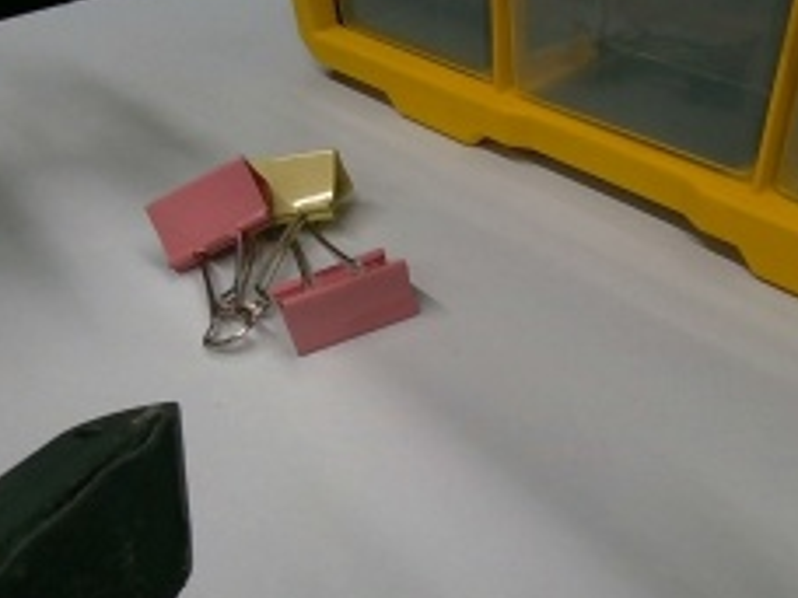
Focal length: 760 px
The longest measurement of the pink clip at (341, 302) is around 4.0 cm.
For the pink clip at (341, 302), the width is 2.3 cm.
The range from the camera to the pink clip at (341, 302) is 24.3 cm.
